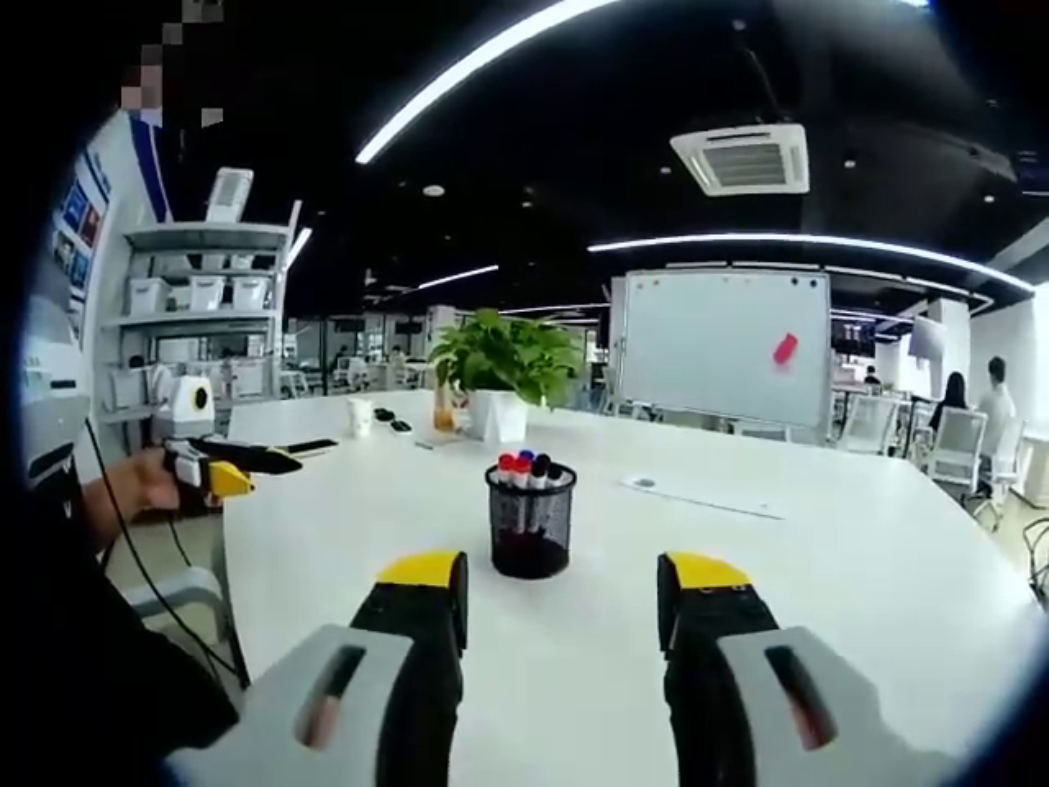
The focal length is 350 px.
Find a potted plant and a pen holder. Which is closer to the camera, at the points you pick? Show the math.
Potted plant: pixel (512, 364), depth ≈ 76.2 cm
Pen holder: pixel (530, 520), depth ≈ 29.8 cm
Depths: 29.8 < 76.2
Closer to the camera: pen holder
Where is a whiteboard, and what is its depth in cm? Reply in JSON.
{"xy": [705, 332], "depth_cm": 127.0}
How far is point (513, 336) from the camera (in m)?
0.795
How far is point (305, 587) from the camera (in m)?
0.230
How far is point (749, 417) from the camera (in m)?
1.172
